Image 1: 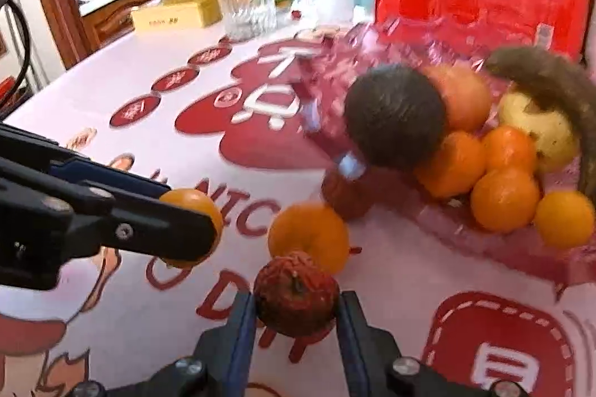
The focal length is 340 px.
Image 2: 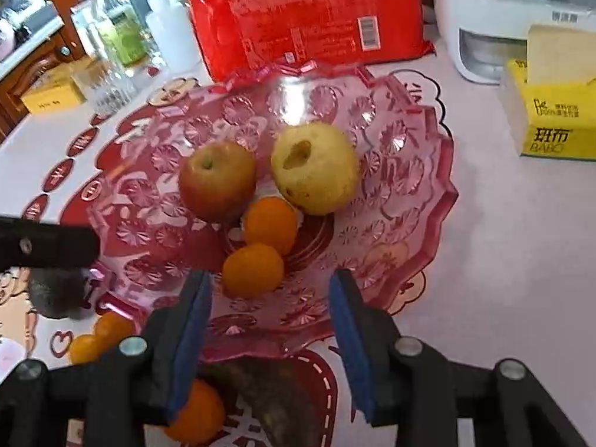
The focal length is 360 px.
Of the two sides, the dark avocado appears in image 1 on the right.
